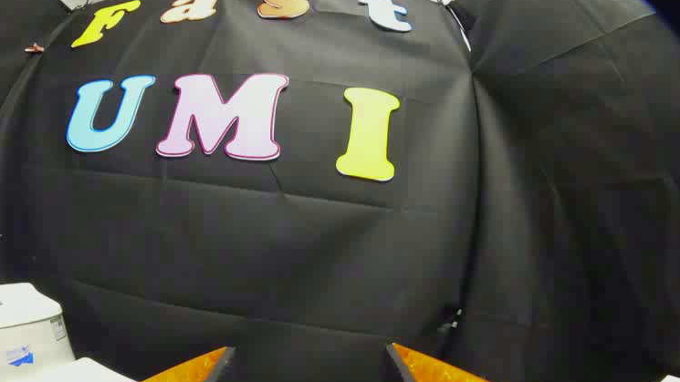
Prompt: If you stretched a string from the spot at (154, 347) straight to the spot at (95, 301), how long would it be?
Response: 24.1 centimeters

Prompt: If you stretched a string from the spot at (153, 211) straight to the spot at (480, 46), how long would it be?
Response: 119.3 centimeters

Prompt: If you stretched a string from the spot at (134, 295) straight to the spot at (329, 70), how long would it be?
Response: 94.2 centimeters

